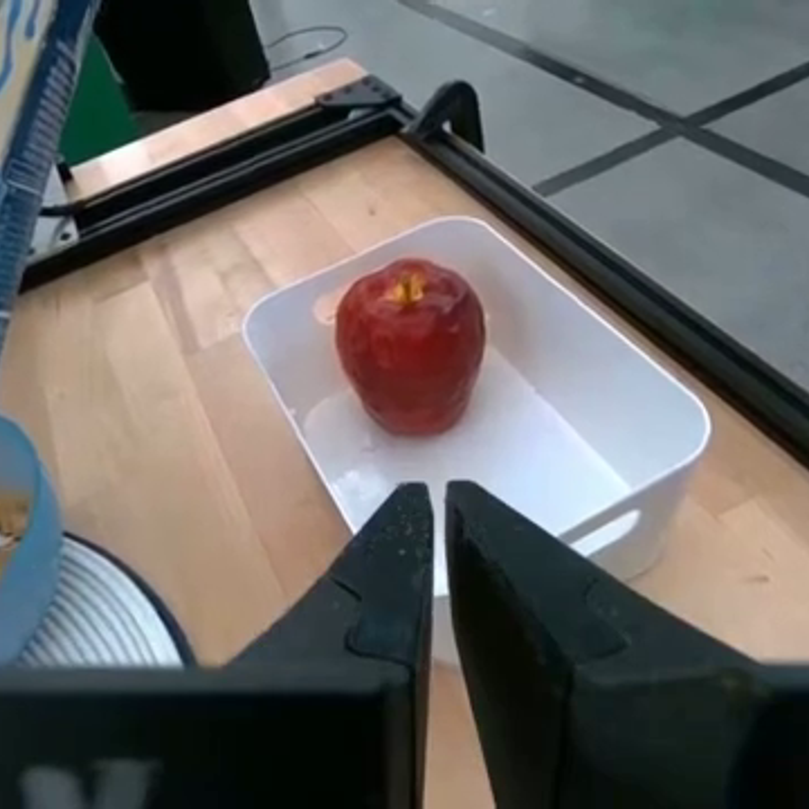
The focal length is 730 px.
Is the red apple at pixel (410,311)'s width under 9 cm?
yes
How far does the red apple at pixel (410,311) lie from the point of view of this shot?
roughly 34 cm
